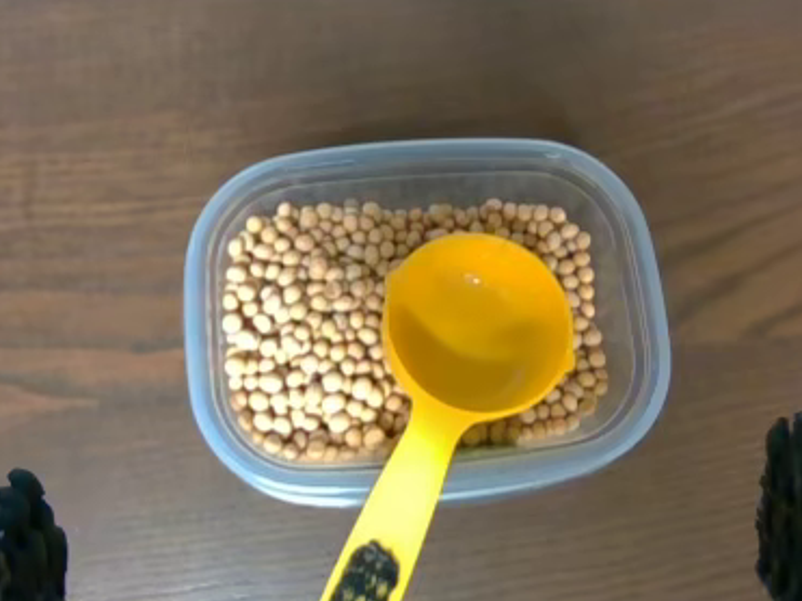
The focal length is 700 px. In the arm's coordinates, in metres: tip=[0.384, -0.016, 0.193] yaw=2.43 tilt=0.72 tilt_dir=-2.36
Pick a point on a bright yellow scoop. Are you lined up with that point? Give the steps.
Bright yellow scoop: pixel (478, 327)
Going straight down, the gripper lands at: (356, 500)
Error right in the image ≈ 0.042 m
Error up in the image ≈ 0.059 m
Image right, in the arm's axes = (cos(yaw), sin(yaw)) = (cos(2.43), sin(2.43)) = (-0.757, 0.653)
Image up, in the arm's axes = (-sin(yaw), cos(yaw)) = (-0.653, -0.757)
Move = error right · image right + error up · image up = 0.042 · (-0.757, 0.653) + 0.059 · (-0.653, -0.757) = (-0.070, -0.017) m
New position = tip + move = (0.384, -0.016) + (-0.070, -0.017) = (0.314, -0.033) m
Length of the move = √((-0.070)² + (-0.017)²) = 0.072 m
Lined up (within 0.02 m)? 0.072 ≥ 0.02, so no
